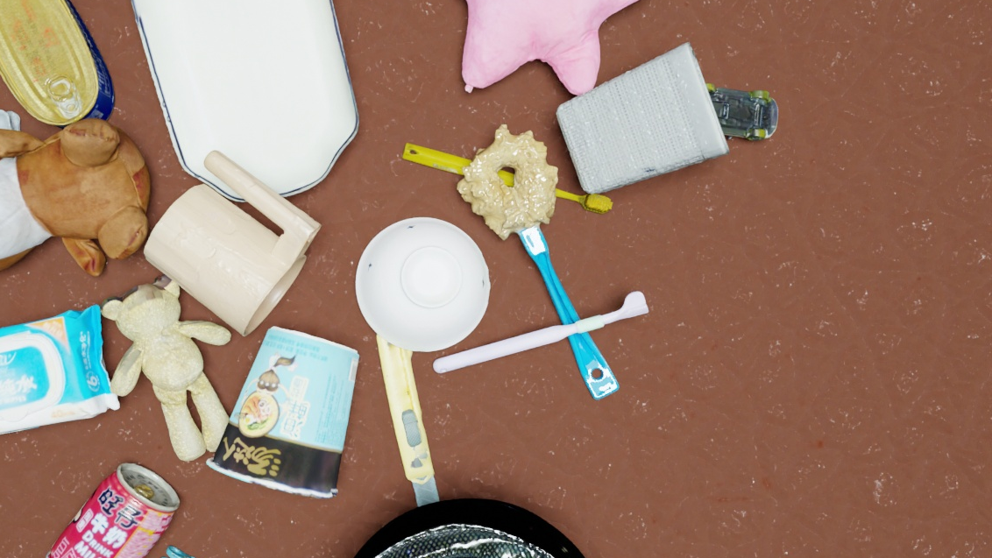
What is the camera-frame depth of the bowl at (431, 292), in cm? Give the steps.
Edge pixels: (354, 284), (490, 284)
True size across the view ≈ 11.4 cm
Size in the image = 490 − 354 = 136 px
Focal length ≈ 800 px
Distance from the camera = focal length × true size / size in the image = 800 × 11.4 / 136 = 67.1 cm
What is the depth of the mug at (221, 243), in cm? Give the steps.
Edge pixels: (174, 201), (290, 286)
True size across the view ≈ 11.7 cm
Size in the image = √((290 − 174)² + (286 − 201)²) = 144 px
Distance from the camera = focal length × true size / size in the image = 800 × 11.7 / 144 = 65.0 cm
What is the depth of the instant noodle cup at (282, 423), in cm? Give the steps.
Edge pixels: (308, 334), (269, 488)
True size across the view ≈ 13.0 cm
Size in the image = √((308 − 269)² + (488 − 334)²) = 159 px
Distance from the camera = focal length × true size / size in the image = 800 × 13.0 / 159 = 65.4 cm
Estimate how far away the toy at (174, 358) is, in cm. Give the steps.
Edge pixels: (175, 281), (176, 455)
True size across the view ≈ 14.6 cm
Size in the image = √((176 − 175)² + (455 − 281)²) = 174 px
Distance from the camera = focal length × true size / size in the image = 800 × 14.6 / 174 = 67.1 cm
